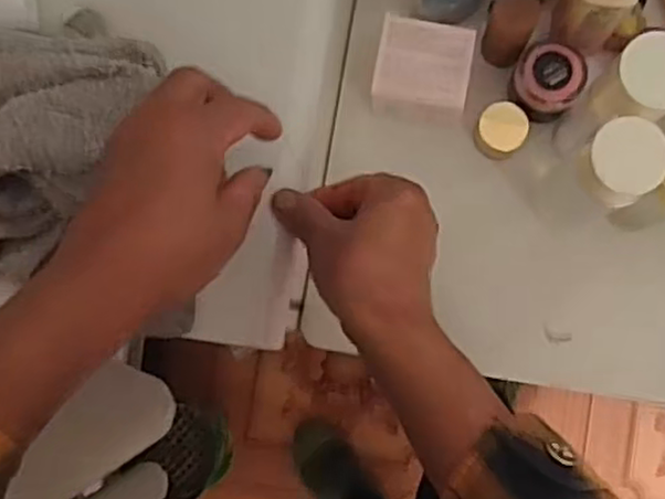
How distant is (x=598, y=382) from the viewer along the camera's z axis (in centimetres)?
54.0

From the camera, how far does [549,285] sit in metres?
0.542

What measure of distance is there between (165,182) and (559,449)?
0.211 metres

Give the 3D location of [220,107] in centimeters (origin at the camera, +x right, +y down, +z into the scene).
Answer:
(-5.2, -6.7, 36.9)

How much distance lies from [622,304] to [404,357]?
0.805 ft

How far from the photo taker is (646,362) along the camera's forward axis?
53.7 centimetres

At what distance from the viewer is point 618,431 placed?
4.037 feet

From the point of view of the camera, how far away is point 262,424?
1.288 m

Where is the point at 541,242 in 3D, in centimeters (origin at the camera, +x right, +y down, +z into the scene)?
(15.0, -0.5, 54.3)

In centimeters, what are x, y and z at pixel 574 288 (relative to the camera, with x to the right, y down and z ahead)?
(17.3, 2.8, 54.1)

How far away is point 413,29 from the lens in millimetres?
500

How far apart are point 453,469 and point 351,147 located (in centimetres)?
28.3

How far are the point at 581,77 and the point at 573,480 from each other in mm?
281

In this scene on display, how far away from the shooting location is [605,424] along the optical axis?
1.235 metres

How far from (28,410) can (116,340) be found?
43mm

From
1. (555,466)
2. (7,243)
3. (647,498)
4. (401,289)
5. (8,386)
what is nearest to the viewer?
(8,386)

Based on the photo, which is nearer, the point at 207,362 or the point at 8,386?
the point at 8,386

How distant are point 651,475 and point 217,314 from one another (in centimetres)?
101.8

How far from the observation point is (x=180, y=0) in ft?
1.695

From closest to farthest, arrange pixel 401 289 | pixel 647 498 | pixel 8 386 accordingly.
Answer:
pixel 8 386, pixel 401 289, pixel 647 498

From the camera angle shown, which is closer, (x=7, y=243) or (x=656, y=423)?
(x=7, y=243)

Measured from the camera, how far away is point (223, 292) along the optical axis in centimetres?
45.9

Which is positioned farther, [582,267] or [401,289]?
[582,267]
